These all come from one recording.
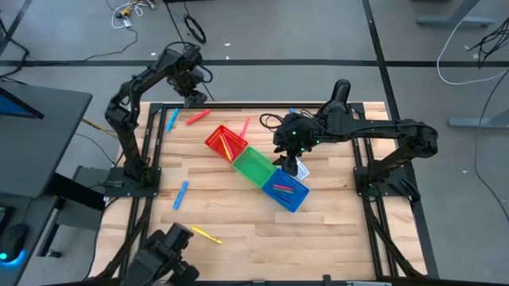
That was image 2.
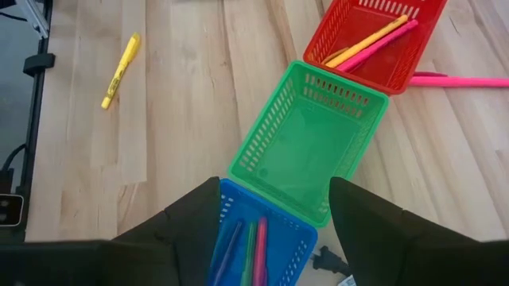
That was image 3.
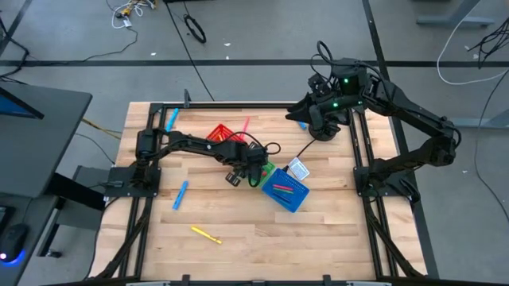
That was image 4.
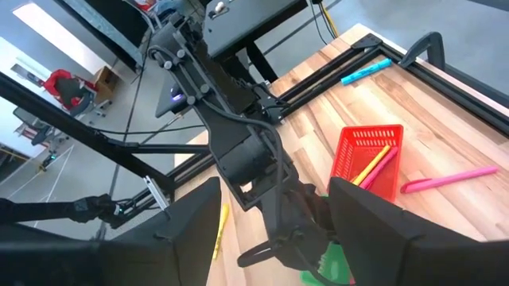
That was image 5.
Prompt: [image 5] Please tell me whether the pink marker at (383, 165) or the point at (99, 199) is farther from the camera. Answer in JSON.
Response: {"value": "point at (99, 199)"}

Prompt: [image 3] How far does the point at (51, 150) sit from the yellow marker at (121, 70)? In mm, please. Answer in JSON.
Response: {"value_mm": 167}

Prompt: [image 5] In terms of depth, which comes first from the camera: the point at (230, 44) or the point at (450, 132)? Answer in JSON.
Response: {"value": "point at (450, 132)"}

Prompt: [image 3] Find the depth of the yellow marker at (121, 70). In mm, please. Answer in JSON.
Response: {"value_mm": 410}

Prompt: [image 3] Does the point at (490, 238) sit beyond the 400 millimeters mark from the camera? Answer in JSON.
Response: {"value": false}

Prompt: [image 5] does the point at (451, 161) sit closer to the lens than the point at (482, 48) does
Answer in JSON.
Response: {"value": true}

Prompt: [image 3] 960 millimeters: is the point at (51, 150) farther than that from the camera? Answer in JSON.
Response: {"value": false}

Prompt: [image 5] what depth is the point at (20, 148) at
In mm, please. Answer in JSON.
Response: {"value_mm": 4932}

